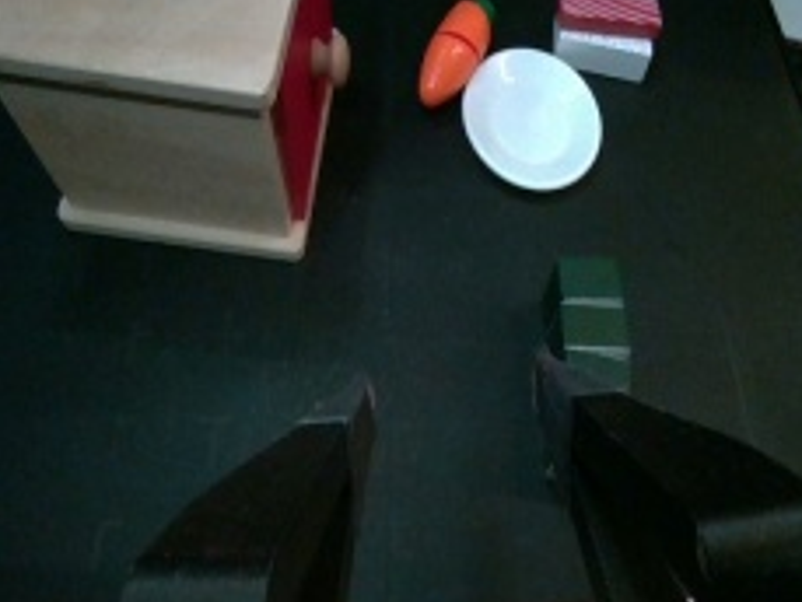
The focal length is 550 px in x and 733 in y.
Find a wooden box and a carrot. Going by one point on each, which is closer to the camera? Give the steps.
Wooden box: pixel (166, 36), depth ≈ 26.5 cm
Carrot: pixel (457, 50), depth ≈ 41.4 cm
Compare the depths: 26.5 < 41.4
Answer: wooden box
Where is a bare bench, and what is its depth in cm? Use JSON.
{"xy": [313, 344], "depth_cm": 33.3}
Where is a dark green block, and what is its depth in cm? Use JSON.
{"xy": [590, 316], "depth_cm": 30.5}
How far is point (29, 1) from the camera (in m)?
0.26
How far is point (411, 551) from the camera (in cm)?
29.6
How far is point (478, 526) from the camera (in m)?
0.30
